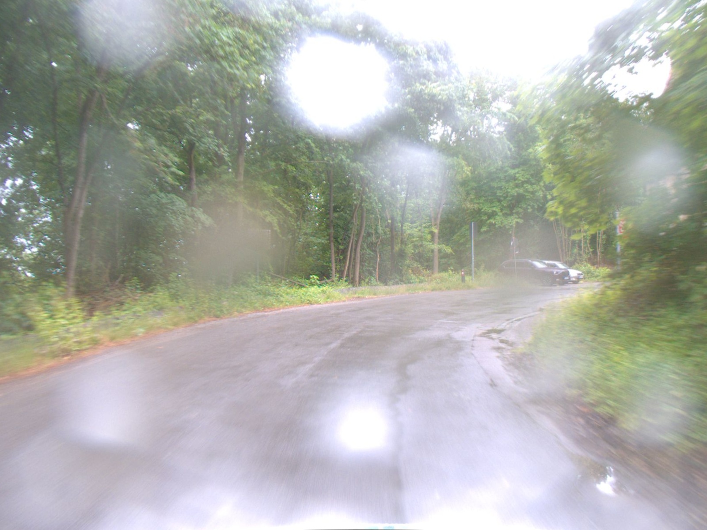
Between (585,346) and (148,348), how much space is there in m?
6.78

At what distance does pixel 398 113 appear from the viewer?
33648 mm

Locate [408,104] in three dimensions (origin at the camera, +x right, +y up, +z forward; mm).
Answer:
(2566, 7226, 33555)

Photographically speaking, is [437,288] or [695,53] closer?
[695,53]

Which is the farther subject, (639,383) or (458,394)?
(458,394)

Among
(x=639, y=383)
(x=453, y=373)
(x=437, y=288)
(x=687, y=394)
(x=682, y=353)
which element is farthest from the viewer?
(x=437, y=288)

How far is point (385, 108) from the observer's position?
33.5 meters

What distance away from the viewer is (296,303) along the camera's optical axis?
23755mm

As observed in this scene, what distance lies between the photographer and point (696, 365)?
7.04 meters

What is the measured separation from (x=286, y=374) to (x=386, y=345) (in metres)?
3.82

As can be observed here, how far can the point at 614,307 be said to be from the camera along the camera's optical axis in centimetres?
1136

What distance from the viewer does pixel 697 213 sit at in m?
10.6

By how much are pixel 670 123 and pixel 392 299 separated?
1774cm

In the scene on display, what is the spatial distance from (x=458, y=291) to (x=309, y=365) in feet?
75.6

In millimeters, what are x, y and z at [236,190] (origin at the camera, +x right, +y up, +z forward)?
(-5363, 3271, 32733)

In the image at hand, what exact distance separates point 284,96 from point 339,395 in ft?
46.5

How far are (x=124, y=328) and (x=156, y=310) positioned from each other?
2340 mm

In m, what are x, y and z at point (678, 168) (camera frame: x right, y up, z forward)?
(4.64, 1.32, 10.14)

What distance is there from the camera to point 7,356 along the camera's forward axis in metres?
8.96

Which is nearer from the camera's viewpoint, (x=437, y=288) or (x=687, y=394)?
(x=687, y=394)

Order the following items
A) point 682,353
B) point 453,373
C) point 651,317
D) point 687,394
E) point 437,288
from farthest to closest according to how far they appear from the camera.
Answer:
point 437,288 → point 453,373 → point 651,317 → point 682,353 → point 687,394

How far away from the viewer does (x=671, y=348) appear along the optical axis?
7993 millimetres

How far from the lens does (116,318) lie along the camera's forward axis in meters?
13.9
